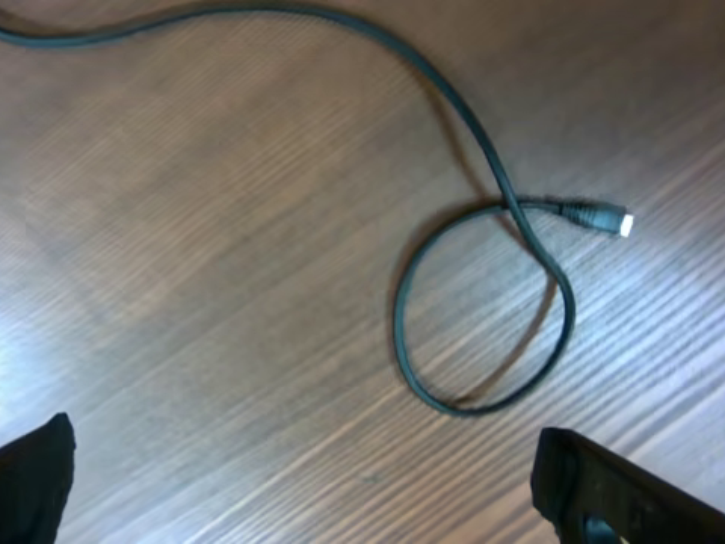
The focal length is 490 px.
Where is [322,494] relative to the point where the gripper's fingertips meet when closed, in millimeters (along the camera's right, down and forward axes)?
(-14, 97, 194)

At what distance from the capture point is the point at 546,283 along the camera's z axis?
291 millimetres

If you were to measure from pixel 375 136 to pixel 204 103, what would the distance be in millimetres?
86

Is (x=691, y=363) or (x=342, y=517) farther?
(x=691, y=363)

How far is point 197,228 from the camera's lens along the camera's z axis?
0.788 ft

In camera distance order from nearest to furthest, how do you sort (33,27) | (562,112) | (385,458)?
(33,27) → (562,112) → (385,458)

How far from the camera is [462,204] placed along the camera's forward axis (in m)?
0.270

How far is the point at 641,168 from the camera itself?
0.950 feet

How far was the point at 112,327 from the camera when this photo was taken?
0.788 feet

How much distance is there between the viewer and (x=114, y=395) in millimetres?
248

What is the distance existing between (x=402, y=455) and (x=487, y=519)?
76 mm

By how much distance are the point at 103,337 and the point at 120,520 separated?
109 mm

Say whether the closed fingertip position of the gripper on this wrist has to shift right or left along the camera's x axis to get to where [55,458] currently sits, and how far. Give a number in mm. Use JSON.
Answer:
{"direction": "left", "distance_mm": 45}

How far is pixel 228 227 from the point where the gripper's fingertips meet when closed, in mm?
170

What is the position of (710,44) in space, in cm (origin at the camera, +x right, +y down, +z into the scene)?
(18.7, -12.3, 28.3)

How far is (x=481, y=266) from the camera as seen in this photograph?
11.02 inches

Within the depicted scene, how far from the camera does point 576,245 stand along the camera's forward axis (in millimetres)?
291

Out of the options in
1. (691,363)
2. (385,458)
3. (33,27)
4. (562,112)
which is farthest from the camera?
(691,363)

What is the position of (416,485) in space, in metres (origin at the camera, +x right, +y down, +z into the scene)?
(0.032, 0.130, 0.301)

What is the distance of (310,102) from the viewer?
0.240 meters

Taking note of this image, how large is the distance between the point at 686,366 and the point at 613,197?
12.4cm

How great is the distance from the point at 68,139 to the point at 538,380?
0.941 feet

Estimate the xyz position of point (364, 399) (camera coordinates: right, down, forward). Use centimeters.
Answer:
(0.1, 7.3, 28.1)

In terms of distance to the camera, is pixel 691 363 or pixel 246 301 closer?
pixel 246 301

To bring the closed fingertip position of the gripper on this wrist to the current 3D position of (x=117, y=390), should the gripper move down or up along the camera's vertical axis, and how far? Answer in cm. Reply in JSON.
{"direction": "down", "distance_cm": 2.9}

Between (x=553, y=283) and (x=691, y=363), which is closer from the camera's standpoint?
(x=553, y=283)

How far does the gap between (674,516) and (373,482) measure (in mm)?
248
